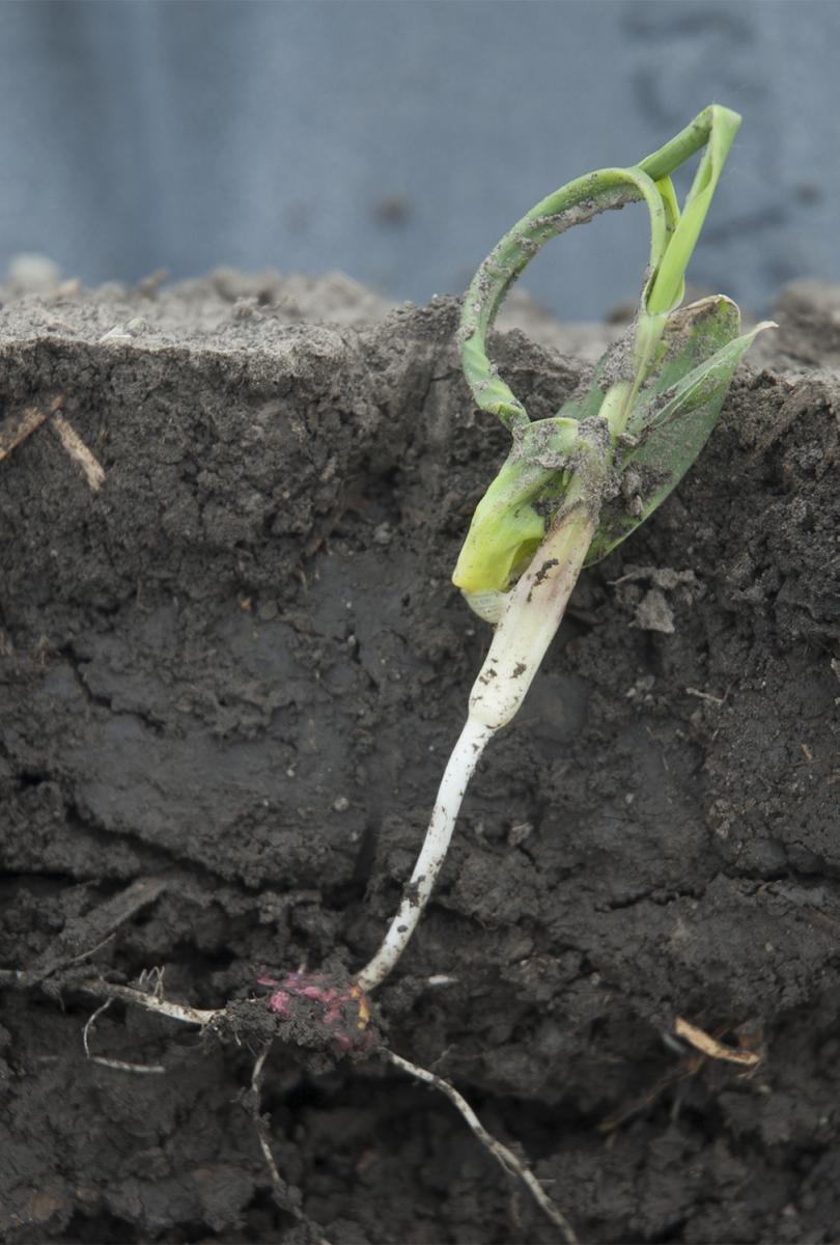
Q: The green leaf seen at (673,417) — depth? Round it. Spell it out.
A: thirteen centimetres
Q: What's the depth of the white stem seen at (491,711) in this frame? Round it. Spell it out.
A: thirteen centimetres
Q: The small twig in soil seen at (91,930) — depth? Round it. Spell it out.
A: fourteen centimetres
